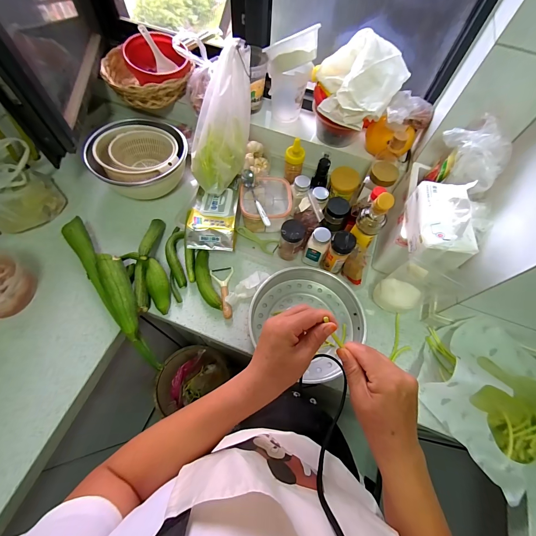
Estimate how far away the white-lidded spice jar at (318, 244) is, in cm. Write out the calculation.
Edges: (324, 227), (310, 265)
Physical size ~ 10.4 cm
Size in pixels = sqrt((324 - 310)**2 + (265 - 227)**2) = 40 px
Focal length ~ 270 px
Depth = focal length * physical size / size in pixels = 270 * 10.4 / 40 = 70.2 cm
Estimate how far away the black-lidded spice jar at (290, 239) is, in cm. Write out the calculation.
Edges: (296, 219), (286, 260)
Physical size ~ 11.0 cm
Size in pixels = sqrt((296 - 286)**2 + (260 - 219)**2) = 42 px
Depth = focal length * physical size / size in pixels = 270 * 11.0 / 42 = 70.7 cm
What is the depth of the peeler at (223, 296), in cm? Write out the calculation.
Edges: (225, 268), (225, 319)
Physical size ~ 12.8 cm
Size in pixels = 319 - 268 = 51 px
Depth = focal length * physical size / size in pixels = 270 * 12.8 / 51 = 67.8 cm
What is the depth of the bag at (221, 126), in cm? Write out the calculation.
Edges: (239, 38), (210, 193)
Physical size ~ 39.0 cm
Size in pixels = sqrt((239 - 210)**2 + (193 - 38)**2) = 158 px
Depth = focal length * physical size / size in pixels = 270 * 39.0 / 158 = 66.6 cm
